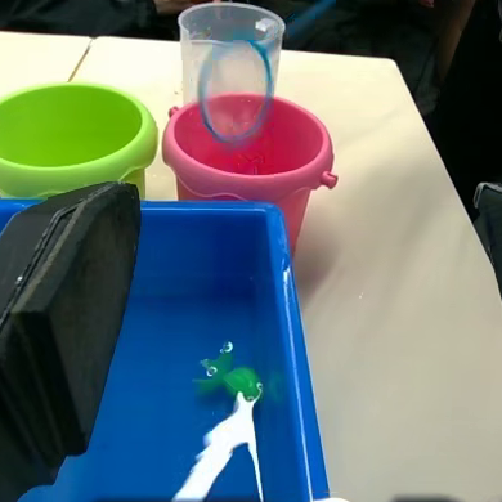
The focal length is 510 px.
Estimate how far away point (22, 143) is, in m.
0.35
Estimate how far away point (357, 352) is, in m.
0.32
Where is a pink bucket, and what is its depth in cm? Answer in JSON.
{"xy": [258, 161], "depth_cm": 38.1}
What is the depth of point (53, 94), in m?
0.35
